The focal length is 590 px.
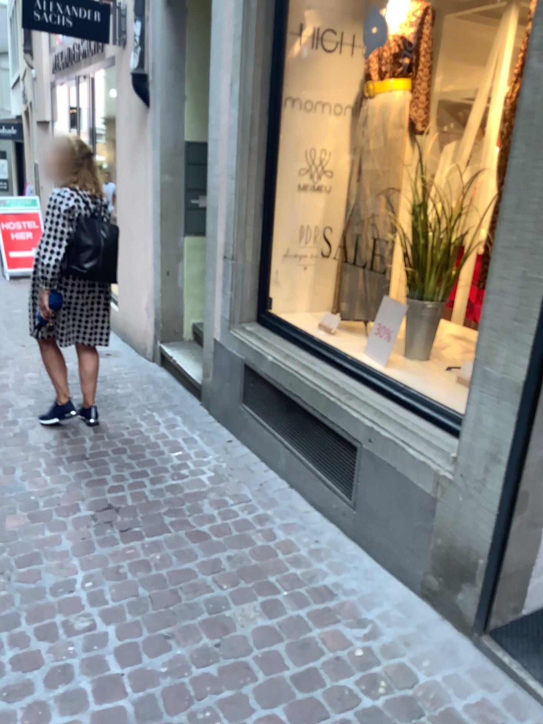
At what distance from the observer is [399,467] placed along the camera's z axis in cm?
214

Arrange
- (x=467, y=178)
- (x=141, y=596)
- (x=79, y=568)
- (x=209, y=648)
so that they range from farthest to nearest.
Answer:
(x=467, y=178) → (x=79, y=568) → (x=141, y=596) → (x=209, y=648)

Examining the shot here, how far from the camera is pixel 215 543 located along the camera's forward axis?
94.9 inches

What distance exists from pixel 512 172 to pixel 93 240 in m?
2.23

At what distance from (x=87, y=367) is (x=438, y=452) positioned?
2228 millimetres

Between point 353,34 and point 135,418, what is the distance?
2517 millimetres

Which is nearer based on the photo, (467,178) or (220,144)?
(220,144)

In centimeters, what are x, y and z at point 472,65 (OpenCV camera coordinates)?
(132, -189, 388)

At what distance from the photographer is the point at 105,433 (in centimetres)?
345

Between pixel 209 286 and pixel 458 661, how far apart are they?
2493mm

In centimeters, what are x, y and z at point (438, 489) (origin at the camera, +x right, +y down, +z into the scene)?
(56, 45, 197)

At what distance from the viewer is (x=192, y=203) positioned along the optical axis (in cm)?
457

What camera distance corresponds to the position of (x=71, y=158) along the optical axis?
10.3ft

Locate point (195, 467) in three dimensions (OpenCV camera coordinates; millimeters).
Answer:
(-392, 587, 3090)

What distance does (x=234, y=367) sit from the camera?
11.1 ft

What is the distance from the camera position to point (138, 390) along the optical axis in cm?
417

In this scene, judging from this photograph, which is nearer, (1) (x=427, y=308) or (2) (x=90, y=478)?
(1) (x=427, y=308)

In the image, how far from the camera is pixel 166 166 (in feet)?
14.6

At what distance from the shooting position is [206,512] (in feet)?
8.71

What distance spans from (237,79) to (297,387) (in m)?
1.59

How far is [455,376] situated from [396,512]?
2.51ft

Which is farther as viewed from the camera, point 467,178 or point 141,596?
point 467,178

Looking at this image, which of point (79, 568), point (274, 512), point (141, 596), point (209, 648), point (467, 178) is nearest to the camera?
point (209, 648)
